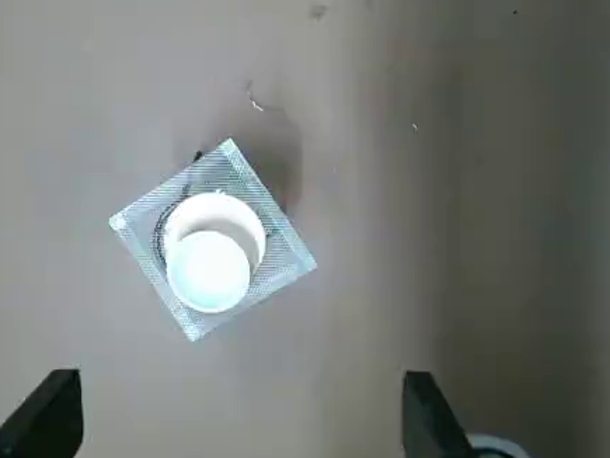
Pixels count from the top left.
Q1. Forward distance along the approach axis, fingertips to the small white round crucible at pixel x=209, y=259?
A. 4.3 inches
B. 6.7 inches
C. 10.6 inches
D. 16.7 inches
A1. C

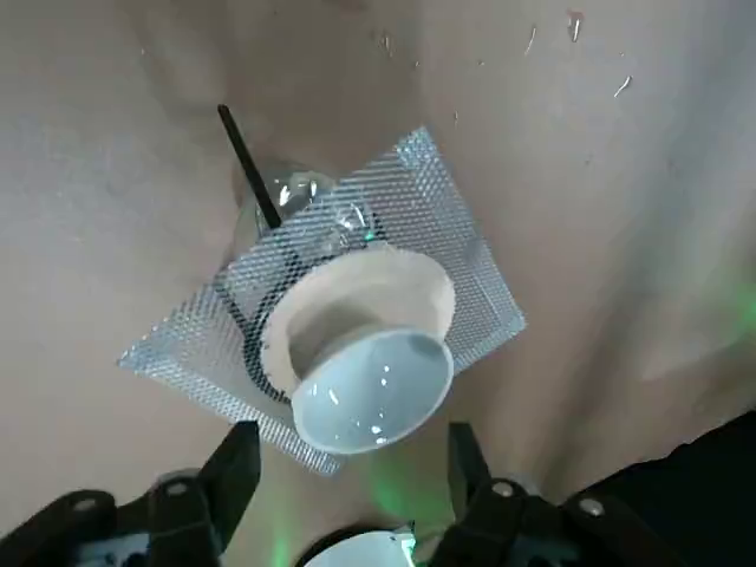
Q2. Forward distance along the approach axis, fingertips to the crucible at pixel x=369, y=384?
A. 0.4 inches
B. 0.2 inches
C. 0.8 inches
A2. C

